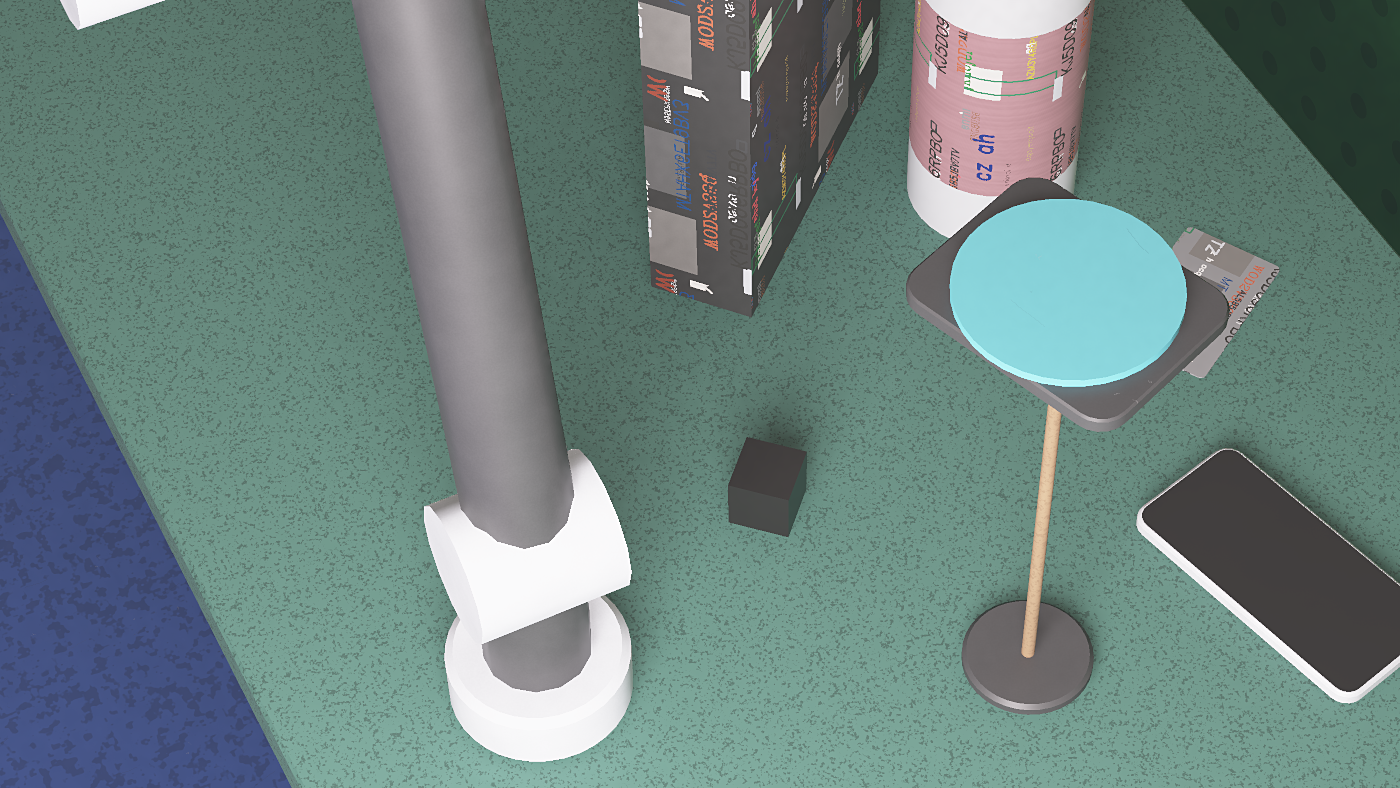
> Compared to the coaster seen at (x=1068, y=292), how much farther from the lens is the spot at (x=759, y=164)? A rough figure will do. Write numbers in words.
twenty-seven centimetres
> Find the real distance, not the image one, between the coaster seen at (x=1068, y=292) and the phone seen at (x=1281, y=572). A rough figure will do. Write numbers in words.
thirty centimetres
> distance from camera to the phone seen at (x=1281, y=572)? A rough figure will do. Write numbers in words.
one hundred fifty-seven centimetres
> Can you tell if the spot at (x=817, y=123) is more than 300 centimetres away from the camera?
no
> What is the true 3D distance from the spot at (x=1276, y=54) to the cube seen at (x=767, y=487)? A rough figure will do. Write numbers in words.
ninety-two centimetres
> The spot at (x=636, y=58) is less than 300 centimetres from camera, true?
yes
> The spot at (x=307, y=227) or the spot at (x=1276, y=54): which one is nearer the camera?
the spot at (x=307, y=227)
